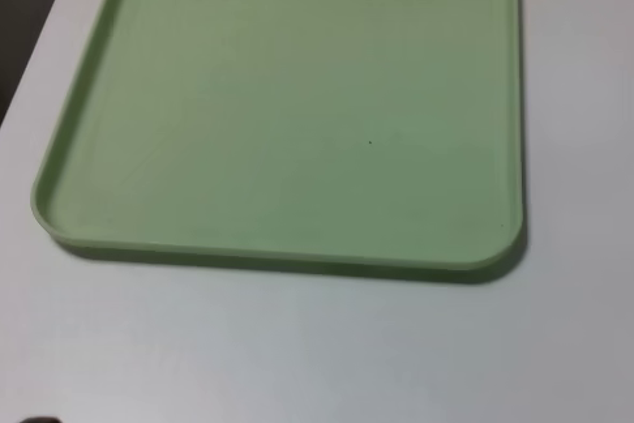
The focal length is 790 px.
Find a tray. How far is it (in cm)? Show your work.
Pixel: (300, 110)
Edge pixels: (61, 118), (522, 118)
Size in pixels = 522 − 61 = 461 px
Actual size ≈ 27.2 cm
Depth = focal length × actual size ÷ size in pixels = 790 × 27.2 ÷ 461 = 46.6 cm
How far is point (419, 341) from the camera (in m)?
0.400
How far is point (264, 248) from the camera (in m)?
0.429
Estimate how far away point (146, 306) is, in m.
0.414
